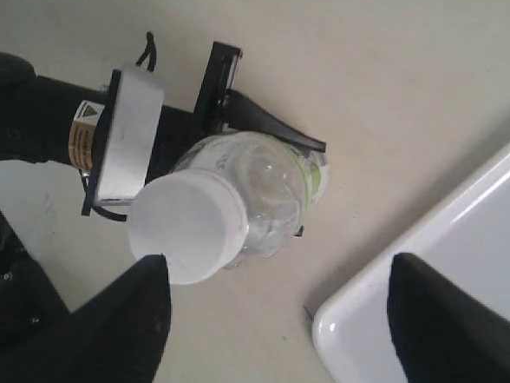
The sideways correction needed to align the end effector with the white tray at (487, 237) is 15cm to the right.
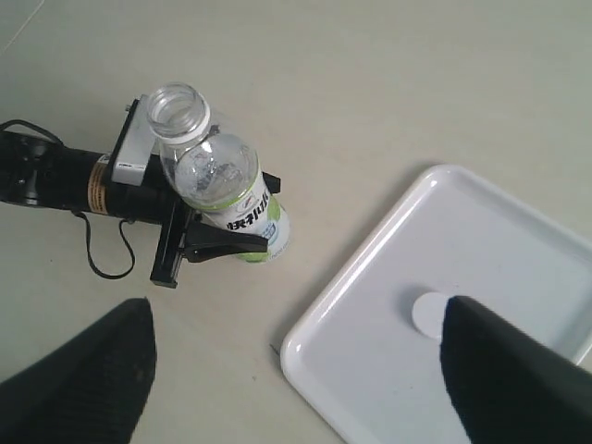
The sideways correction needed to align the end effector with the bottle is 5cm to the left.
